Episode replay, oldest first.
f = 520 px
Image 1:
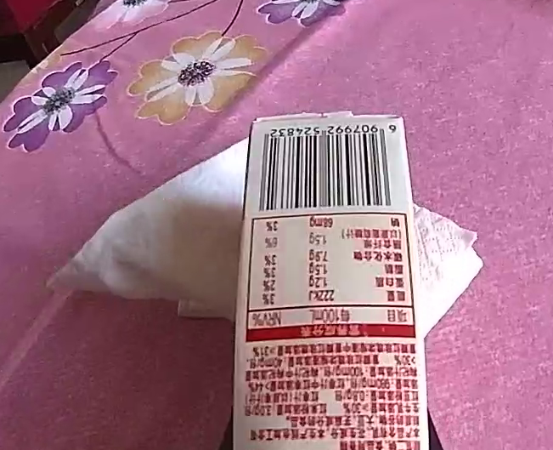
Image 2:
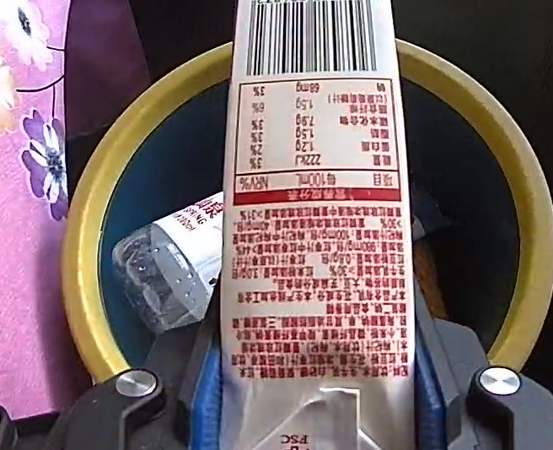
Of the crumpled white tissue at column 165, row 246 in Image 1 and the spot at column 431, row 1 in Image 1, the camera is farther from the spot at column 431, row 1 in Image 1.
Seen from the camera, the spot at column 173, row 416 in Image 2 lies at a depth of 3.1 inches.
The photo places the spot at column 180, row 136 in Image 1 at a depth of 9.3 inches.
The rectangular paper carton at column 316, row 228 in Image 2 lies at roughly 3.9 inches from the camera.
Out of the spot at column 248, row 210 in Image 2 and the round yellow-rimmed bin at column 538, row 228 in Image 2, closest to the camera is the spot at column 248, row 210 in Image 2.
